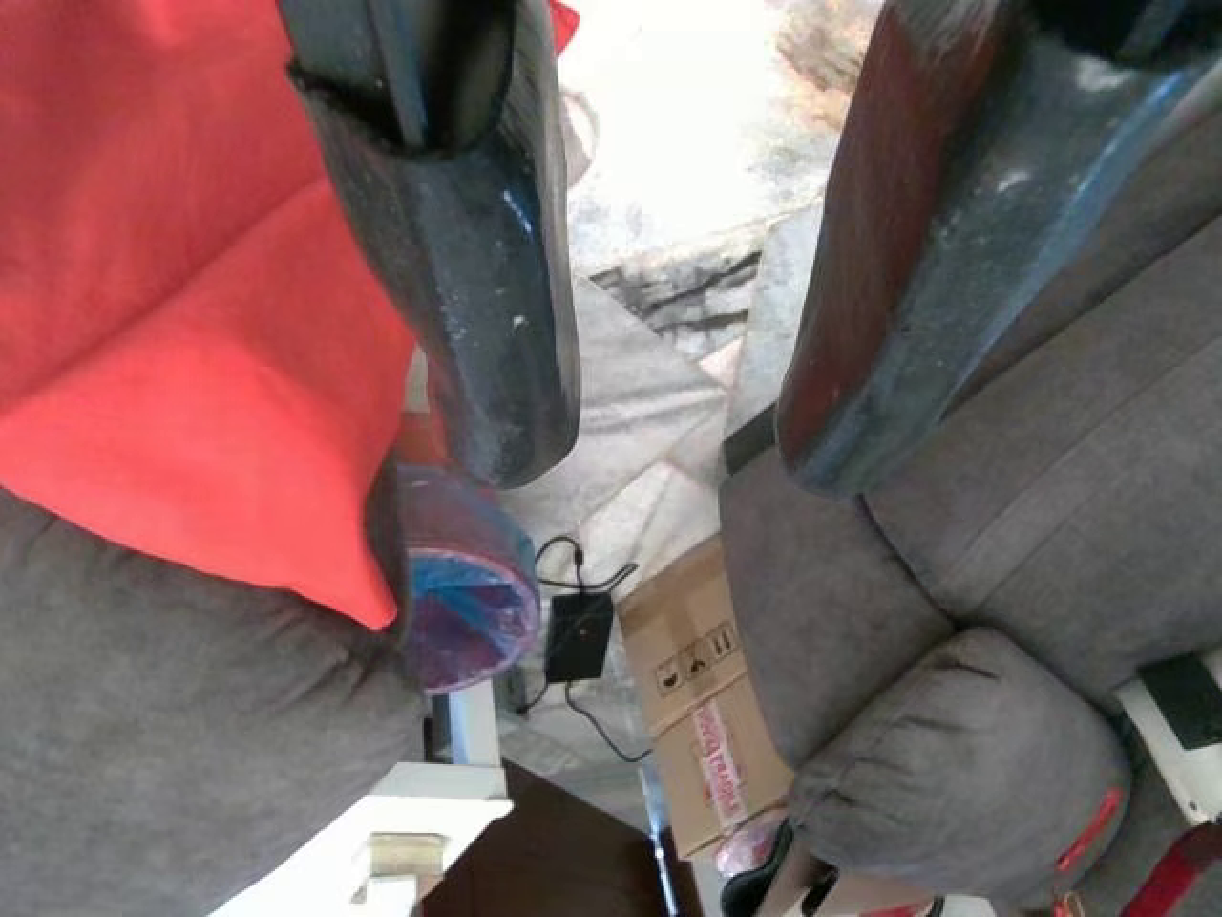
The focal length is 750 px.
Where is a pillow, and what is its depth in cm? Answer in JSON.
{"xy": [978, 782], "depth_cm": 68.4}
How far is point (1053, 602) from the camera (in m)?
0.719
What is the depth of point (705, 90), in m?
0.736
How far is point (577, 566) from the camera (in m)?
1.191
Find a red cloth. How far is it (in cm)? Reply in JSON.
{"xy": [205, 352], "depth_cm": 34.9}
